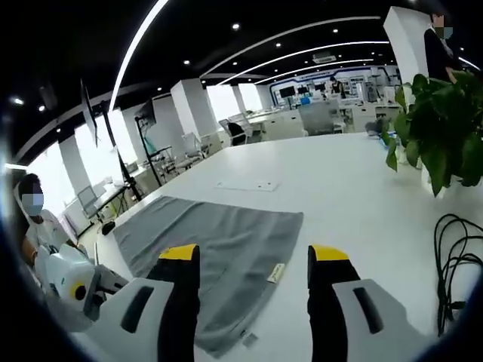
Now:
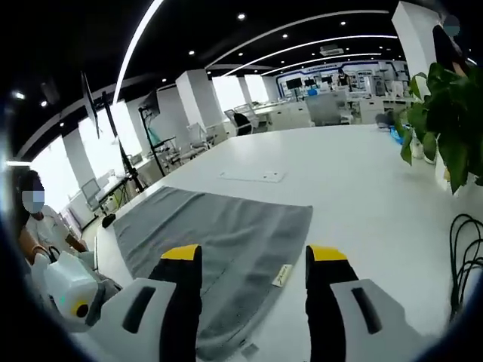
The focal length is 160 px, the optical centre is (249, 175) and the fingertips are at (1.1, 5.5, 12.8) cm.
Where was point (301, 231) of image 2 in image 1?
[292, 234]
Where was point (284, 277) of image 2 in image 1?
[277, 274]
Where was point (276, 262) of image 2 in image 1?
[271, 262]
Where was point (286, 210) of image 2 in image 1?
[279, 217]
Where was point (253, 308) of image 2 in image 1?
[252, 302]
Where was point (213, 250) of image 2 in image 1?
[214, 253]
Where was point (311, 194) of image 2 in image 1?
[302, 201]
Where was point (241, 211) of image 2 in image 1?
[238, 218]
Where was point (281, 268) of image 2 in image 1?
[274, 267]
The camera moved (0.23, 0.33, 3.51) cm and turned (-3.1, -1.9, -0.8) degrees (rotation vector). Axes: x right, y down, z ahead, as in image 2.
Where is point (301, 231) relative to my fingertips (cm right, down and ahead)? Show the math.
Same point in image 1: (292, 234)
Lens distortion: small
Corrected for the turn = (292, 234) rotated by (3.1, 1.9, 0.8) degrees = (296, 225)
Disparity in y = 225 - 231 = -6 px, too small to triangulate
Depth by eye: about 26.5 cm
Right of the camera: about 9.2 cm
Down from the camera: about 10.0 cm
From the fingertips = (right, down, depth) - fingertips = (9.2, 10.0, 26.5) - (1.1, 5.5, 12.8) = (8.1, 4.5, 13.7) cm
Between the fingers? no
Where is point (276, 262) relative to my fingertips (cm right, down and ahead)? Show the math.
Same point in image 1: (271, 262)
Lens distortion: significant, but it mostly cancels in the depth
Corrected for the turn = (271, 262) rotated by (3.1, 1.9, 0.8) degrees = (275, 252)
Disparity in y = 252 - 262 = -10 px
Pixels from centre = 252 - 175 = 77 px
Depth = (focal length * move down - pixels from centre * move ahead) / disparity = (160 * 0.33 - 77 * 3.51) / (-10) = (52.8 - 270.27) / (-10) = -217.47 / (-10) = 21.7 cm
Right of the camera: about 4.1 cm
Down from the camera: about 13.4 cm
From the fingertips = (right, down, depth) - fingertips = (4.1, 13.4, 21.7) - (1.1, 5.5, 12.8) = (3.0, 7.9, 8.9) cm
Between the fingers? no
